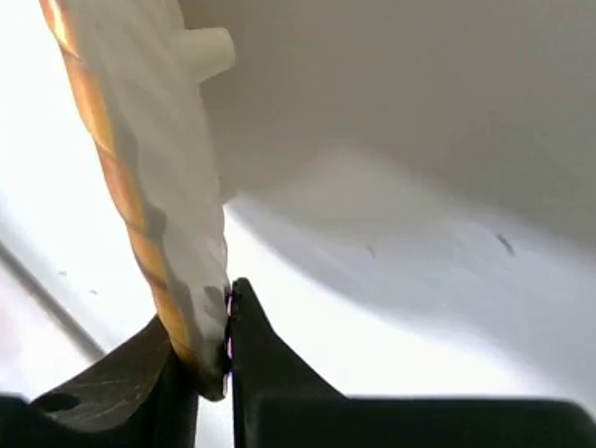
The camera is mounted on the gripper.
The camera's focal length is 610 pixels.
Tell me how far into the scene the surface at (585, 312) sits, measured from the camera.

approximately 13.9 cm

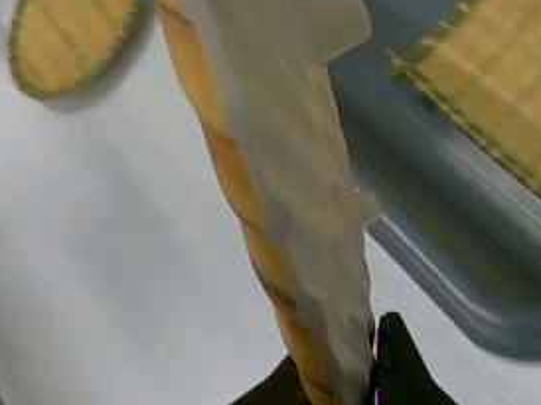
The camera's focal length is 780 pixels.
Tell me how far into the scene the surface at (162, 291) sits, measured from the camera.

approximately 61.3 cm

